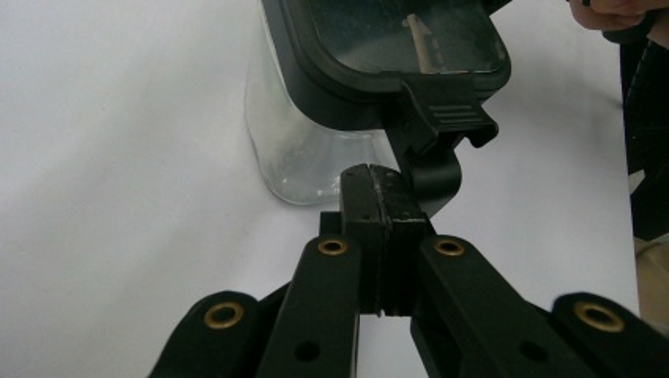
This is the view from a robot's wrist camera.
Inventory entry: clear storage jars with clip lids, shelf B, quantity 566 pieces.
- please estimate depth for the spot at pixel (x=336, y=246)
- 75 mm.
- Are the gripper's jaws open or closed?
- Closed
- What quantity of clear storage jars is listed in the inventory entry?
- 566 pieces
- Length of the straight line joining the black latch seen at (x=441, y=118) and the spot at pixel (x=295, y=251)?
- 96 mm.
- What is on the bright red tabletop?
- The tabletop is white, not red, and a clear container with a black lid is on it.
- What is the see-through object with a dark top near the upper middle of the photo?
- A clear container with a lid
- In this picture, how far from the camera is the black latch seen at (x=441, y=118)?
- 82 mm.
